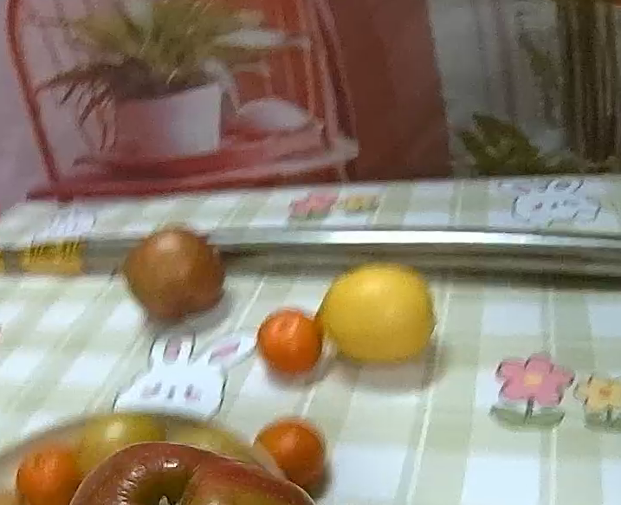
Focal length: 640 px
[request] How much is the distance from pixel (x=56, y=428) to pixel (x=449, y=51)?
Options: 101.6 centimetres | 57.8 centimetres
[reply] 57.8 centimetres
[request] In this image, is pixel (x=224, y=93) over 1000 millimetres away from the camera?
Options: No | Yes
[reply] No
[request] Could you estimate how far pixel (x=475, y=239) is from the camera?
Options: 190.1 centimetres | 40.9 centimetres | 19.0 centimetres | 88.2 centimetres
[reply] 40.9 centimetres
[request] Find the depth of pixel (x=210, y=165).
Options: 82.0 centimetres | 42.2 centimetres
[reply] 82.0 centimetres
